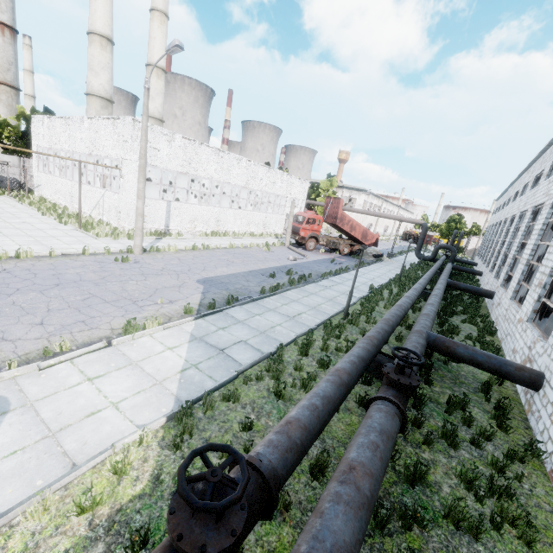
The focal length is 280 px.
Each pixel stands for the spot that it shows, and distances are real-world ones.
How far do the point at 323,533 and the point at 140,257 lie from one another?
15.6m

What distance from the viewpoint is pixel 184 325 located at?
9.07 meters

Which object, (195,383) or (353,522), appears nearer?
(353,522)

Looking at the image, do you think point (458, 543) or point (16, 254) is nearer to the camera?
point (458, 543)

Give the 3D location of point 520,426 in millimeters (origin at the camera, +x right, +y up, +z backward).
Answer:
(6400, -3931, -7250)

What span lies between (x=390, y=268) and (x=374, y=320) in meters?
17.9

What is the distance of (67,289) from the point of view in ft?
32.7

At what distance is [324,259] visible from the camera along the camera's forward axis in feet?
84.9

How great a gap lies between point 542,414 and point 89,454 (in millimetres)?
10025

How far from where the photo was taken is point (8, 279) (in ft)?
32.4

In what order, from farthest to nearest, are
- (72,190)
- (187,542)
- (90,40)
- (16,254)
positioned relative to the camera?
1. (90,40)
2. (72,190)
3. (16,254)
4. (187,542)

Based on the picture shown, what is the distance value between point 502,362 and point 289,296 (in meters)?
8.38

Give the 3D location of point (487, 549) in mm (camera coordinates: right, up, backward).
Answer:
(3205, -4149, -4195)

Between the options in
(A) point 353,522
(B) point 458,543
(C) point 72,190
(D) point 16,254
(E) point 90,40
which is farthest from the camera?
(E) point 90,40

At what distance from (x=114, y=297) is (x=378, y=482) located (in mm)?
9872

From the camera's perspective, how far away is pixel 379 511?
418 cm

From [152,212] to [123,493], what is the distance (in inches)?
830

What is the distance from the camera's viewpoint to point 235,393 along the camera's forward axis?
6438 millimetres

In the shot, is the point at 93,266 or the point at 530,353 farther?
the point at 93,266

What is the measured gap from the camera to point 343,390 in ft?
17.6

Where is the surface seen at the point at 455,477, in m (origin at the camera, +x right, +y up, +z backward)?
(3.47, -3.88, -5.34)

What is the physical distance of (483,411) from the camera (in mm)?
7566

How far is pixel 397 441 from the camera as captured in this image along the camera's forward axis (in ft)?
19.5
